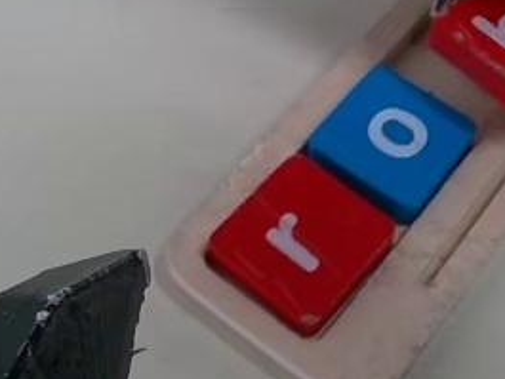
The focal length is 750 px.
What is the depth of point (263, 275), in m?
0.158
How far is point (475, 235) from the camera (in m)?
0.172
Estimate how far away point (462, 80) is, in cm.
19.3
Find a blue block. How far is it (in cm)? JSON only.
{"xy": [389, 139], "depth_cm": 17.7}
